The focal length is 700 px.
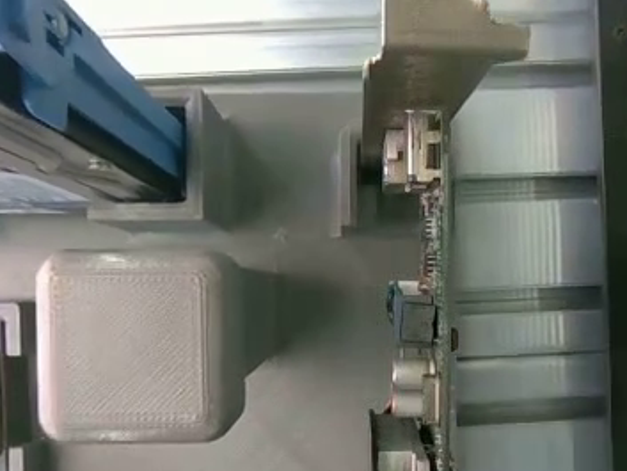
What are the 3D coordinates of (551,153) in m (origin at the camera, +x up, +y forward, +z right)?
(0.029, 0.245, 0.084)

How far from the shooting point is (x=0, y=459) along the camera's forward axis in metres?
0.231

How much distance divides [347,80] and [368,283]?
2.83 inches

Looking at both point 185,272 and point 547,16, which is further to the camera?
point 547,16

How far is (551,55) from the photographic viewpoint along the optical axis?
248mm

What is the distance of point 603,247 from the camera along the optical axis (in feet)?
0.756

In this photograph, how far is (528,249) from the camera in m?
0.243

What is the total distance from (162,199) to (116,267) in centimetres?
10.5

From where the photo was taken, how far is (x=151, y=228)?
0.746 feet

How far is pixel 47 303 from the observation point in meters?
0.106

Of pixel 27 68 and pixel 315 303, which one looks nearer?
pixel 27 68

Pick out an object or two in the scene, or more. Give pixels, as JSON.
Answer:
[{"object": "gpu", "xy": [425, 317]}]

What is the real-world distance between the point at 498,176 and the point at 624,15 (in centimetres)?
6.6

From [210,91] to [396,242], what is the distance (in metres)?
0.085

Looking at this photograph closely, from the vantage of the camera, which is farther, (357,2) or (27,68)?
(357,2)

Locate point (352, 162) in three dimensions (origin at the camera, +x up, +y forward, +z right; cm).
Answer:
(2.1, 21.0, 1.2)

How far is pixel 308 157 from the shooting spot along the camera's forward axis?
9.72 inches

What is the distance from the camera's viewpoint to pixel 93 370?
0.103m
